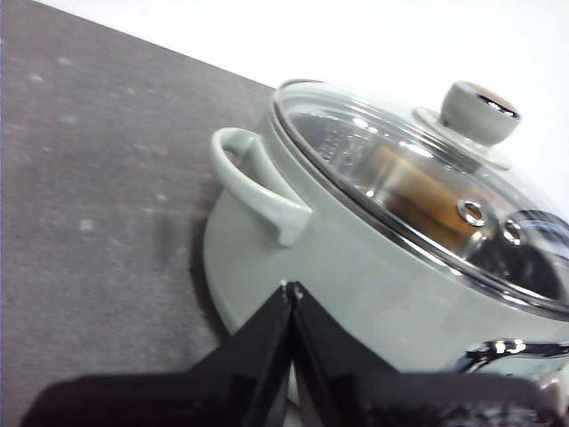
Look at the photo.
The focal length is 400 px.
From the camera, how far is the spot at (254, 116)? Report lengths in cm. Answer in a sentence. The z-distance from the camera to the spot at (254, 116) is 62.1 centimetres.
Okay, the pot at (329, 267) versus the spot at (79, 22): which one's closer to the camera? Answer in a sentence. Checking the pot at (329, 267) against the spot at (79, 22), the one with less depth is the pot at (329, 267).
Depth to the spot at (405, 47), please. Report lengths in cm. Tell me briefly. The spot at (405, 47) is at a depth of 81.4 centimetres.
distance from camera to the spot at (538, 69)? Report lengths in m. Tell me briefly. The spot at (538, 69) sits 0.827 metres from the camera.
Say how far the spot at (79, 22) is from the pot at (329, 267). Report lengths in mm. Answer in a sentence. The real-world distance between the spot at (79, 22) and the pot at (329, 267) is approximately 628 millimetres.
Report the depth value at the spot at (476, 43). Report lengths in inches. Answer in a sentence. The spot at (476, 43) has a depth from the camera of 32.3 inches.
